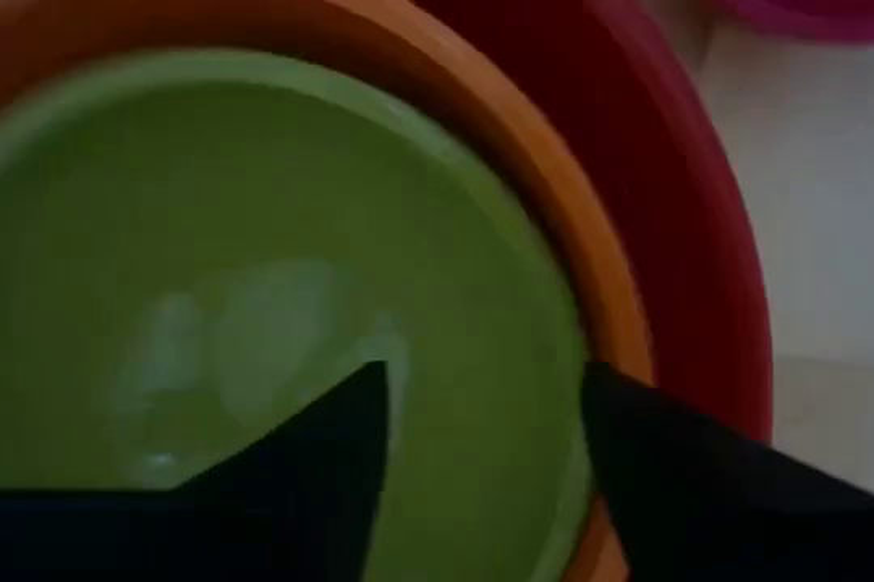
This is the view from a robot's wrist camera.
What distance separates the orange bowl located at (460, 97) from the camera?
=> 12.0 cm.
Tell me the gap between the fingertips and the red bowl located at (670, 193).
=> 5.7 cm.
After a 10 cm push forward along its pointing axis, is the end effector still shy of the lime green bowl located at (152, 243)? True or false?
=> False.
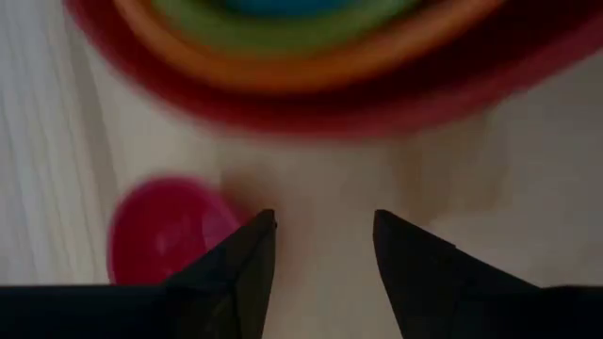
What distance separates the pink bowl located at (165, 231) from the camera?
=> 22.8 cm.
Tell me the gap between the fingertips and the red bowl located at (330, 117).
=> 3.9 cm.
